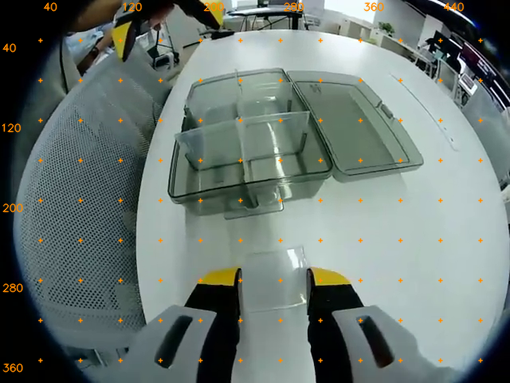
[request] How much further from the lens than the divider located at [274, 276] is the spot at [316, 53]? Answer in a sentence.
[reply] The difference in camera distance, the spot at [316, 53] minus the divider located at [274, 276], is 188 millimeters.
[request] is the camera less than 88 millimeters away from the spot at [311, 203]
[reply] no
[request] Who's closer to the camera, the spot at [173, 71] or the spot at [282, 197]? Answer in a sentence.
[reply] Looking at the spot at [173, 71] and the spot at [282, 197], what sits nearer the lens is the spot at [282, 197].
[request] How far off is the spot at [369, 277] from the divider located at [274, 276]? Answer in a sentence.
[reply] The direct distance between the divider located at [274, 276] and the spot at [369, 277] works out to 86 millimeters.
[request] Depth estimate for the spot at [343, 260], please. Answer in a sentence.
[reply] The spot at [343, 260] sits 125 millimeters from the camera.
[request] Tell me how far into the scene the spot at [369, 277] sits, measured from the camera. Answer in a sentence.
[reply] Judging by eye, the spot at [369, 277] is 116 millimeters from the camera.
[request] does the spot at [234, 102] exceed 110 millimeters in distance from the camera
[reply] yes
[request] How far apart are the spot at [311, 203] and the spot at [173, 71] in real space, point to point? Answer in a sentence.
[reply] The estimated distance from the spot at [173, 71] to the spot at [311, 203] is 1852 millimeters.
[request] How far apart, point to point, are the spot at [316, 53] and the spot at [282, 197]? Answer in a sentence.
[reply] The straight-line distance between the spot at [316, 53] and the spot at [282, 197] is 421 millimeters.
